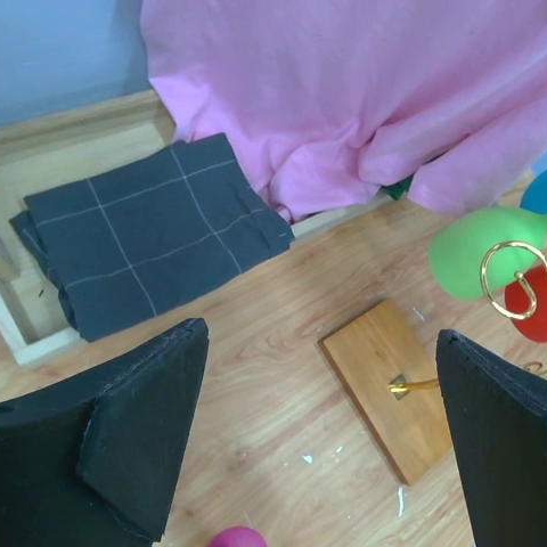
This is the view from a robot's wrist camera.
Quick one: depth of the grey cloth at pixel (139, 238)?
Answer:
484 mm.
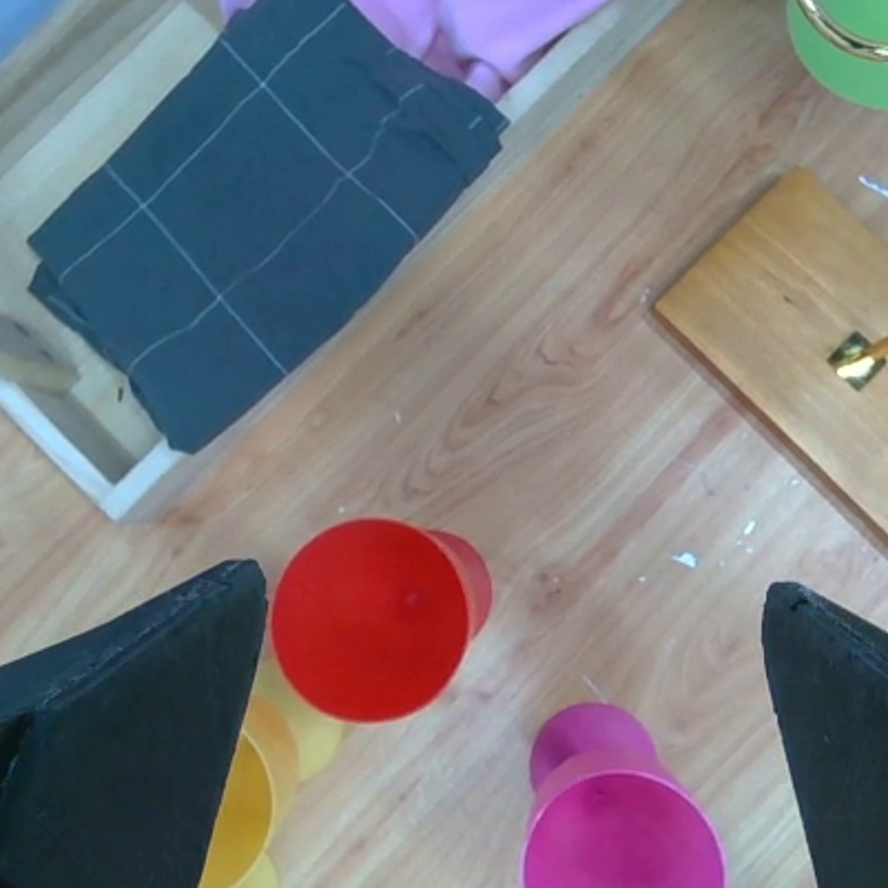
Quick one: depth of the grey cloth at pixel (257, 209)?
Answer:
481 mm.
